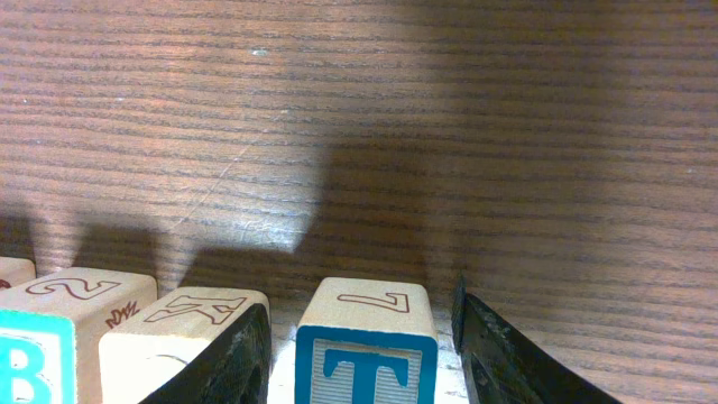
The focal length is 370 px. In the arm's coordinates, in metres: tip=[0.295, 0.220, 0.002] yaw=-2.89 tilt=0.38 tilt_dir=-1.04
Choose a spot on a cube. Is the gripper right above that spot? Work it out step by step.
Cube: at (367, 346)
Where the gripper would land: (354, 334)
Error right in the image: about 0.005 m
Error up in the image: about 0.006 m (measured in the arm's xy plane; from this camera angle, the point appears below the landing spot)
Image right, in the arm's axes = (cos(yaw), sin(yaw)) = (cos(-2.89), sin(-2.89)) = (-0.969, -0.249)
Image up, in the arm's axes = (-sin(yaw), cos(yaw)) = (0.249, -0.969)
Move = error right * image right + error up * image up = 0.005 * (-0.969, -0.249) + 0.006 * (0.249, -0.969) = (-0.003, -0.007) m
Goal = tip + move = (0.295, 0.220) + (-0.003, -0.007) = (0.292, 0.213) m
Length of the move = sqrt((-0.003)^2 + (-0.007)^2) = 0.008 m
Lined up (within 0.02 m)? 0.008 < 0.02, so yes
